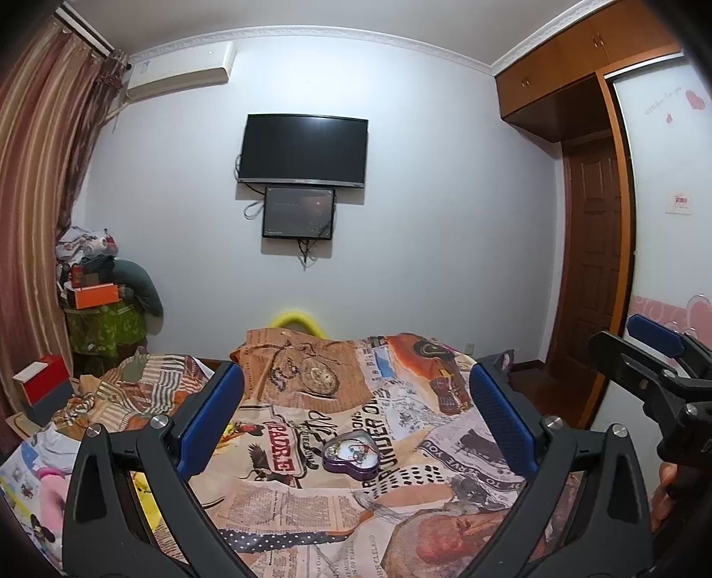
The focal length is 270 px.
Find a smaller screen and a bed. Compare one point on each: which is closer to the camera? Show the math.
Smaller screen: pixel (298, 214), depth ≈ 145.2 cm
Bed: pixel (312, 511), depth ≈ 28.7 cm
Compare the depths: 28.7 < 145.2
Closer to the camera: bed
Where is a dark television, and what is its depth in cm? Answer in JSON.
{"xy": [303, 149], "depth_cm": 139.5}
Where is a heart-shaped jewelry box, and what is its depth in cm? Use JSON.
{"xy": [352, 458], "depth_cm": 40.1}
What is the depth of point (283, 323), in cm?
157.7
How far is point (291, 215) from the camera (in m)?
1.446
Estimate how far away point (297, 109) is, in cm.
140.9
